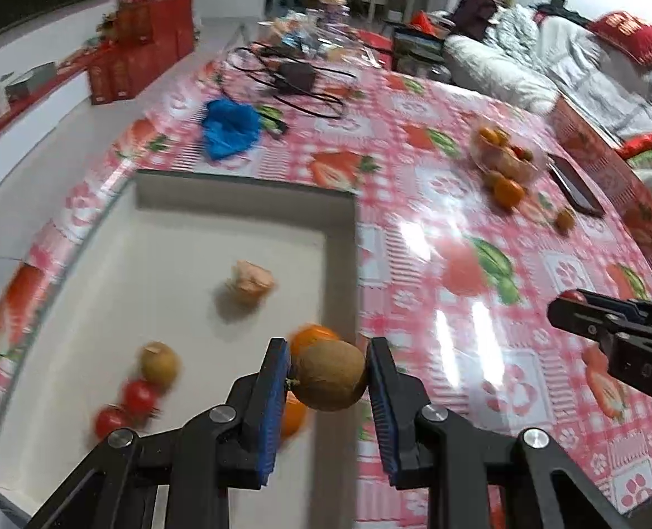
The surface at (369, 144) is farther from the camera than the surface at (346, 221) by 12.0 centimetres.
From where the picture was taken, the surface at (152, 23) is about 164.1 centimetres away.
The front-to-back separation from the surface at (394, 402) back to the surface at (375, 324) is 16.0 centimetres.
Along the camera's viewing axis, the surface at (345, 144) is 40.8 centimetres out.
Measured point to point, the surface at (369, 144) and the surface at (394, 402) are 38.3 centimetres apart.
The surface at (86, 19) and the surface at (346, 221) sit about 271.4 centimetres from each other.
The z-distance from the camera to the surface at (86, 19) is 150.5 centimetres.
